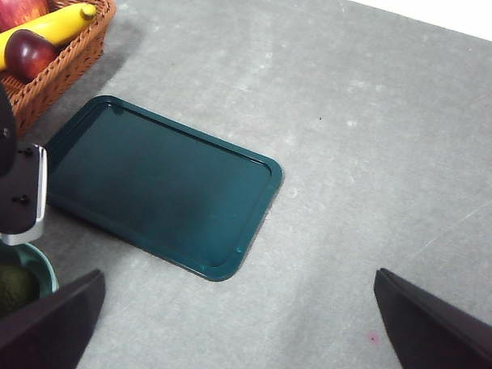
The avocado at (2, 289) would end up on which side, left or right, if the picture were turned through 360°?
left
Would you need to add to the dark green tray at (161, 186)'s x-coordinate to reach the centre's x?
yes
